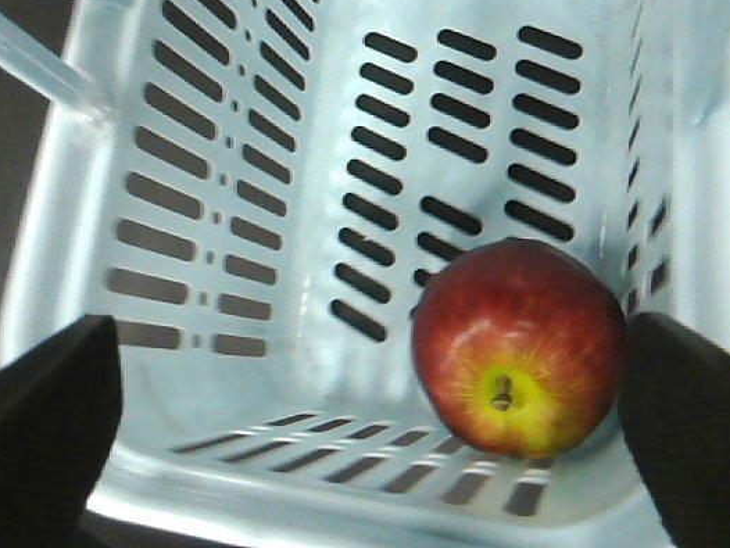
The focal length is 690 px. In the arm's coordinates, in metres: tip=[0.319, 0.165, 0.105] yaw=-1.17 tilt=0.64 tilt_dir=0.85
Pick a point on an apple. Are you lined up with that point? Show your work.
Apple: pixel (519, 332)
Where the gripper would land if lowered vertically: (483, 356)
Error right in the image: about 0.013 m
Error up in the image: about 0.008 m
Image right, in the arm's axes = (cos(yaw), sin(yaw)) = (cos(-1.17), sin(-1.17)) = (0.390, -0.921)
Image up, in the arm's axes = (-sin(yaw), cos(yaw)) = (0.921, 0.390)
Move = error right * image right + error up * image up = 0.013 * (0.390, -0.921) + 0.008 * (0.921, 0.390) = (0.012, -0.009) m
Goal = tip + move = (0.319, 0.165) + (0.012, -0.009) = (0.331, 0.156) m
Distance to move = sqrt(0.012^2 + (-0.009)^2) = 0.015 m
Lined up (within 0.02 m)? 0.015 < 0.02, so yes
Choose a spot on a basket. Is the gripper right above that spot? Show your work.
Basket: pixel (325, 89)
Where the gripper would land if lowered vertically: (483, 356)
Error right in the image: about -0.090 m
Error up in the image: about 0.135 m
Image right, in the arm's axes = (cos(yaw), sin(yaw)) = (cos(-1.17), sin(-1.17)) = (0.390, -0.921)
Image up, in the arm's axes = (-sin(yaw), cos(yaw)) = (0.921, 0.390)
Move = error right * image right + error up * image up = -0.090 * (0.390, -0.921) + 0.135 * (0.921, 0.390) = (0.089, 0.136) m
Goal = tip + move = (0.319, 0.165) + (0.089, 0.136) = (0.408, 0.301) m
Distance to move = sqrt(0.089^2 + 0.136^2) = 0.163 m
Lined up (within 0.02 m)? 0.163 >= 0.02, so no
